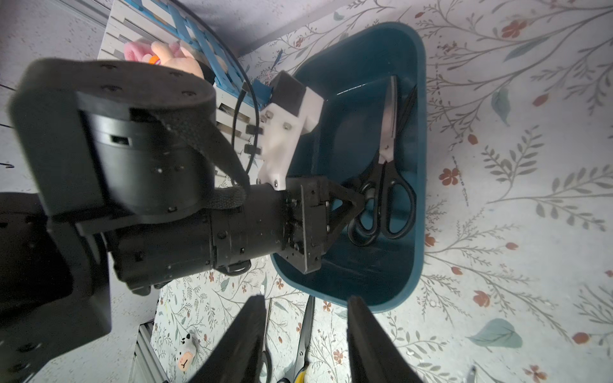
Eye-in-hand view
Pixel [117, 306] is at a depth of 0.59 m.
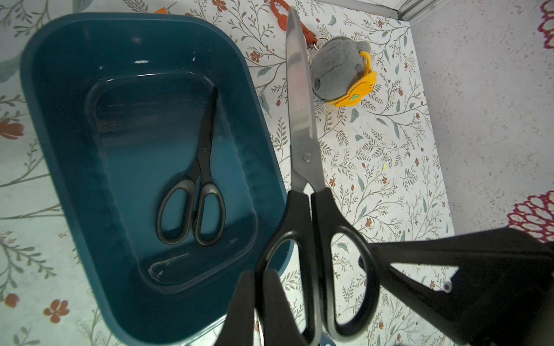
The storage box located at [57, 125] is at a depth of 0.15 m.
